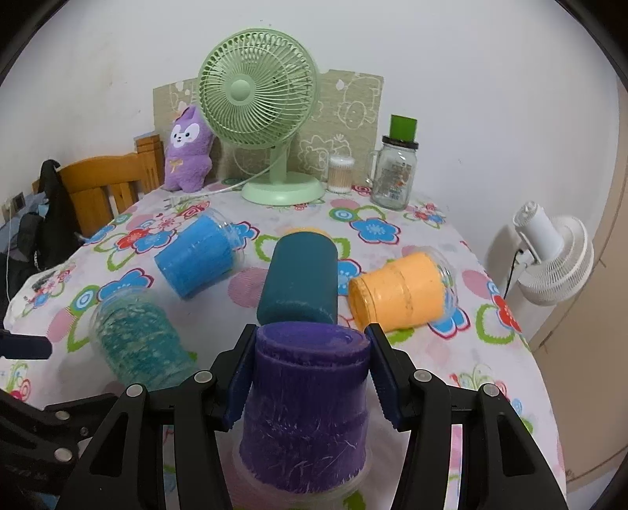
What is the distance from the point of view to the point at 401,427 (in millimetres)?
62

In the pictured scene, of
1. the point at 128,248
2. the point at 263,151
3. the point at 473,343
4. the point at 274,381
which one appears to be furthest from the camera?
the point at 263,151

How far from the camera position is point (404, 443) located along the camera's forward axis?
0.423 ft

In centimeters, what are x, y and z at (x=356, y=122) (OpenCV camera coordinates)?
(10.3, -33.6, 47.6)

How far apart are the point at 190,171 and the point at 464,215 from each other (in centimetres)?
71.9

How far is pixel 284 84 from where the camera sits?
26.7 centimetres

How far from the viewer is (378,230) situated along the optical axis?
1.230ft

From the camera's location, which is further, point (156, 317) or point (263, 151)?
point (263, 151)

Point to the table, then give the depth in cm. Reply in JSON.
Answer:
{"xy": [491, 353], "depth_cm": 18.7}

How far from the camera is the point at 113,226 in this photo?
359 mm

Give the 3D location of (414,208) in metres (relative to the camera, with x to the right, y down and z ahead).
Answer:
(0.217, -0.127, 0.472)

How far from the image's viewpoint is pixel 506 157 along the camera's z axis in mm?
450

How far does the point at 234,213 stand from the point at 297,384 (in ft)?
1.222

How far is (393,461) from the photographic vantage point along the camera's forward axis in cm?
11.8

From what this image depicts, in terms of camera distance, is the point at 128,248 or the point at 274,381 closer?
the point at 274,381

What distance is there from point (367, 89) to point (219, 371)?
58.3 centimetres

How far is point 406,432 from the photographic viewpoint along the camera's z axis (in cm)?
13.5

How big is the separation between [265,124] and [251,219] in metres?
0.156

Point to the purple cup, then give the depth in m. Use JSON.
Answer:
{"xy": [306, 416], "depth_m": 0.078}
